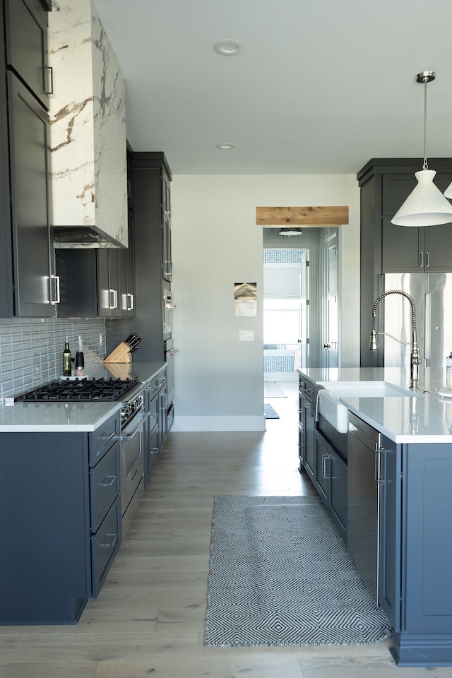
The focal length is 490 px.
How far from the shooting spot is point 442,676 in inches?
71.5

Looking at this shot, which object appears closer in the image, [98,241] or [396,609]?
[396,609]

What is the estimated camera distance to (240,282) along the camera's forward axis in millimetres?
5699

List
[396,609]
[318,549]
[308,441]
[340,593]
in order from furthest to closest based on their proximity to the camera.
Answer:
[308,441], [318,549], [340,593], [396,609]

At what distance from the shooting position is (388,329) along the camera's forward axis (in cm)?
509

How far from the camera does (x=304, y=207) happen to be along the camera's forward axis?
18.4ft

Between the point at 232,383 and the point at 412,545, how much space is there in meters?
3.94

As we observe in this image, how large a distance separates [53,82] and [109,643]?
8.48 feet

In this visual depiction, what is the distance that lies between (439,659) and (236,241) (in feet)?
14.8

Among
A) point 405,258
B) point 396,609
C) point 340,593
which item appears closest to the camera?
point 396,609

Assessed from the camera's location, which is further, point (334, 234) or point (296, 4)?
point (334, 234)

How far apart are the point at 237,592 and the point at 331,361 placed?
389 cm

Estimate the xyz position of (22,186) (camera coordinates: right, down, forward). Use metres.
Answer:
(-0.86, -0.64, 2.07)

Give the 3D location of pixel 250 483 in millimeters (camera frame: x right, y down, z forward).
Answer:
(197, 1165, 3955)

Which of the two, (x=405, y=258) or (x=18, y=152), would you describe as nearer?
(x=18, y=152)

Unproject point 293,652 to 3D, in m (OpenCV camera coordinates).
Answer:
(0.27, 1.26, 1.96)

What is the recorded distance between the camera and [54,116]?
2.45 metres

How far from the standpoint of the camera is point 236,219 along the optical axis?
5.63 meters

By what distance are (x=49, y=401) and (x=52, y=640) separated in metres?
1.10

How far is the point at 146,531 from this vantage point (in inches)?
121

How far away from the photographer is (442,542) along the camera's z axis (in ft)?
6.07

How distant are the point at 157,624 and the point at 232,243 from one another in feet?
13.9

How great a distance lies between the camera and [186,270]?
18.6 ft
